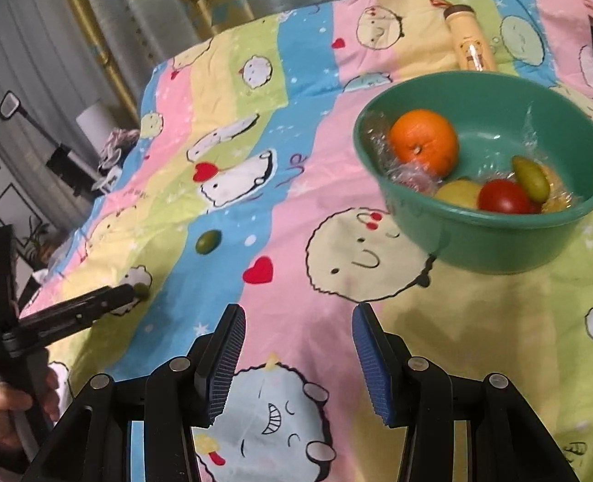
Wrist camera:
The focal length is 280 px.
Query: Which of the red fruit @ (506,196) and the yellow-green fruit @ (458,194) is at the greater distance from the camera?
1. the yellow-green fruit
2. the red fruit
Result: 1.
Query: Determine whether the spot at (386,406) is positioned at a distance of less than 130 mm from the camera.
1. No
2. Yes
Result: 2.
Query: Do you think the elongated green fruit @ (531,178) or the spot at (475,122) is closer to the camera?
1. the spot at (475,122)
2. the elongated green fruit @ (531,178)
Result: 2.
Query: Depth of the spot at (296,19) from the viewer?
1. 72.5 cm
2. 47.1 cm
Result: 2.
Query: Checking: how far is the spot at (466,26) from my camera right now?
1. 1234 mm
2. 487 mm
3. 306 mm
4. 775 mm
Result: 3.
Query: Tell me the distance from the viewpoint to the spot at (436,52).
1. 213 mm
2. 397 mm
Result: 2.
